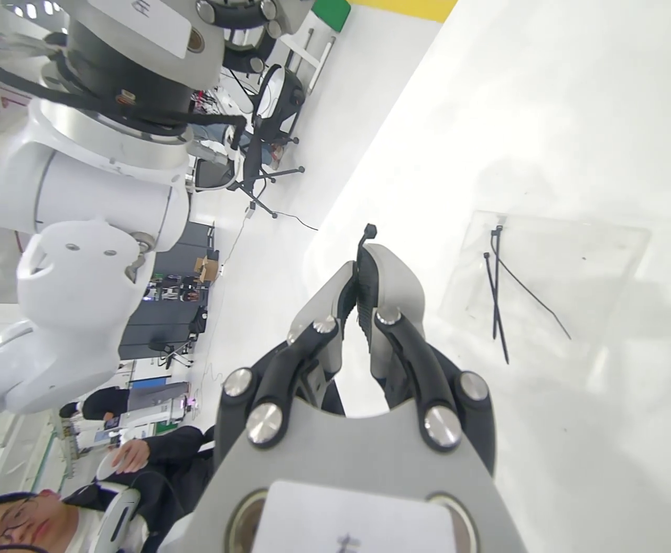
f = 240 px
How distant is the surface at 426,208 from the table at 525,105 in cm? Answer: 12
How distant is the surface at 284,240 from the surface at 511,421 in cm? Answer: 221
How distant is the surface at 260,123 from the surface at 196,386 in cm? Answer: 388
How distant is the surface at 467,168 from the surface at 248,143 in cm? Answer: 265
